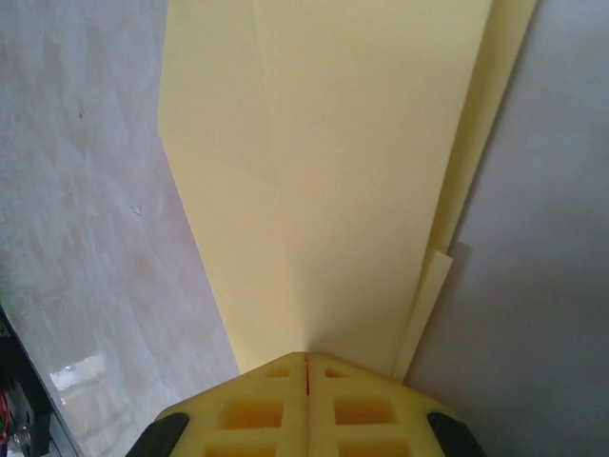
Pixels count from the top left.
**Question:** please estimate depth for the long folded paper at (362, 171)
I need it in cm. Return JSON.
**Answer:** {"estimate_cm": 7.6}

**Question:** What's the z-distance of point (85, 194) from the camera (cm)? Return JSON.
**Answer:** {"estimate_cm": 16.8}

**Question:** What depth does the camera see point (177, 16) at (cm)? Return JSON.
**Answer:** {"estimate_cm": 10.8}

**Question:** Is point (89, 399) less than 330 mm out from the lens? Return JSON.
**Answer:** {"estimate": true}

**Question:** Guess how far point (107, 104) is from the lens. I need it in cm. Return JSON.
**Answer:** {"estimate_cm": 14.4}

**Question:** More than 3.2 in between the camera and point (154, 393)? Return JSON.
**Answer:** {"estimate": true}

